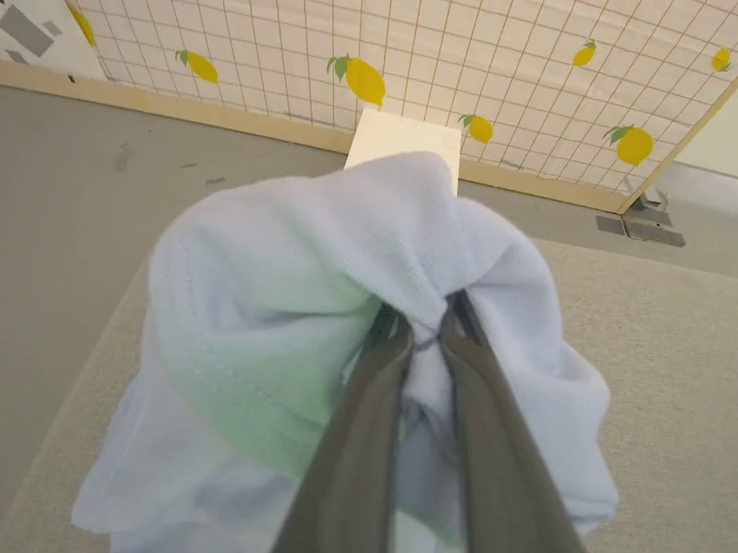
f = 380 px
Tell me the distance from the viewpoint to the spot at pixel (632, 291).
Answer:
approximately 35.2 cm
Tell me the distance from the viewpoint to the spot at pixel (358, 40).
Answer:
approximately 68.9 cm
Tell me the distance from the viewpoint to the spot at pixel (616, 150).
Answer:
approximately 75.9 cm
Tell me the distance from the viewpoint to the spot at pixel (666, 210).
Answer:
approximately 95.6 cm
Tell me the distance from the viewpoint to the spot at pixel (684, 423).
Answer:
approximately 27.7 cm
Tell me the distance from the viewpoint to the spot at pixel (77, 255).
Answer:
approximately 76.1 cm
